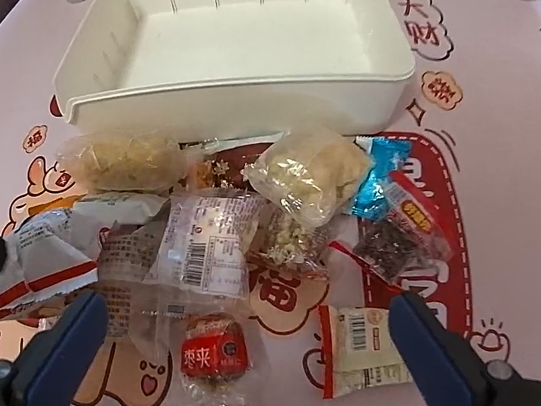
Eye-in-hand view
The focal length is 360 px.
Input: Which is it for the white bin at <258, 40> to reach the small red packet at <413, 211>: farther from the camera, or closer to it?
Output: closer
Input: With respect to the picture, does the white bin at <258, 40> head down or up to reach the white barcode packet at <209, 232>?
Output: down
Input: If the white bin at <258, 40> is your reference, is the small red packet at <413, 211> up or down in this image?
Output: down
Input: Does the white barcode packet at <209, 232> exceed the width that fits between gripper fingers opened to 10 cm? Return a boolean.
Output: false
Input: Moving the white barcode packet at <209, 232> so it sits at the white bin at <258, 40>: farther from the camera, or closer to the camera?
Output: farther
Input: Locate the white bin at <258, 40> first; is the small red packet at <413, 211> on its left or right side in the image?
Output: right
Input: Someone wants to drag the small red packet at <413, 211> to the white barcode packet at <209, 232>. Do they drag it right or left in the picture?
Output: left
